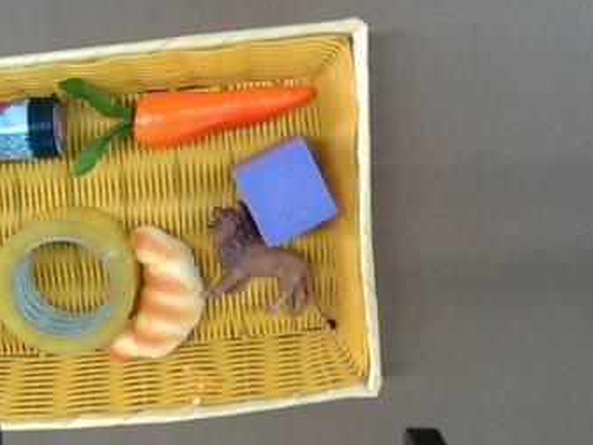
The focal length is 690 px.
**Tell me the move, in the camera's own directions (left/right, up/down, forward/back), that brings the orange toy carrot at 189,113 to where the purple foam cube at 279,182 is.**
Right 6.8 centimetres / down 5.3 centimetres / back 1.6 centimetres

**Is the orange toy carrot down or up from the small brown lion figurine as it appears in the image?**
Up

